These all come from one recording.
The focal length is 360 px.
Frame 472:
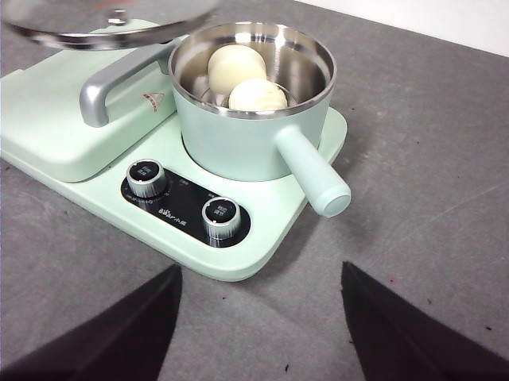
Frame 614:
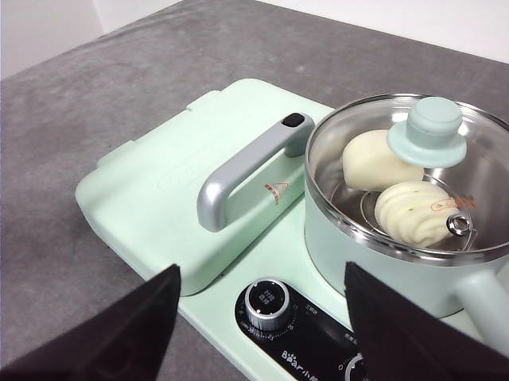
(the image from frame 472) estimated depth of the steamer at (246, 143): 31.5 centimeters
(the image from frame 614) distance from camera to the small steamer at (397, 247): 20.9 centimeters
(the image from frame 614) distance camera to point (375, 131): 30.0 centimeters
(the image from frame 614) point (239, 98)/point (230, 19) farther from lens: point (230, 19)
